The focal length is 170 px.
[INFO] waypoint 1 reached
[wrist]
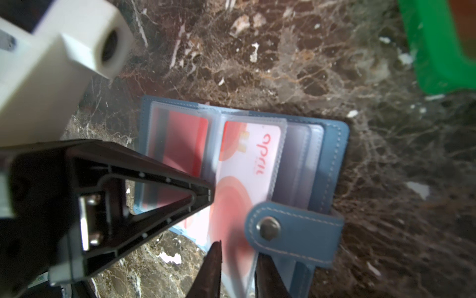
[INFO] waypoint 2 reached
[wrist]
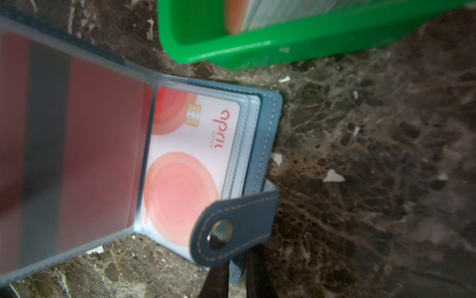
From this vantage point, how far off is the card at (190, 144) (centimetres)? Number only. 9.3
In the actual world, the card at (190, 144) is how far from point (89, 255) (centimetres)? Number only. 15.7
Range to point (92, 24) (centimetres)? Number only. 13.1
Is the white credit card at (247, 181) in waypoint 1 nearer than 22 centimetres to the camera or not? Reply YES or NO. YES.
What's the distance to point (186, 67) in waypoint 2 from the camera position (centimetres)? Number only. 10.5
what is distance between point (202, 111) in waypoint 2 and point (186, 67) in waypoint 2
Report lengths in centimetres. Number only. 3.6
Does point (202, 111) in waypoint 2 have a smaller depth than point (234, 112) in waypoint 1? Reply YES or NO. YES.
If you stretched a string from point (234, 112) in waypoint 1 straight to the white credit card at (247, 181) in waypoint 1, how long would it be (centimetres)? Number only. 4.9
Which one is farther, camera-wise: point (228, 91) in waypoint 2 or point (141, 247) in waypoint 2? point (141, 247) in waypoint 2
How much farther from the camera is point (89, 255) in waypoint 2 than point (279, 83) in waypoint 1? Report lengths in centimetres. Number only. 4.7
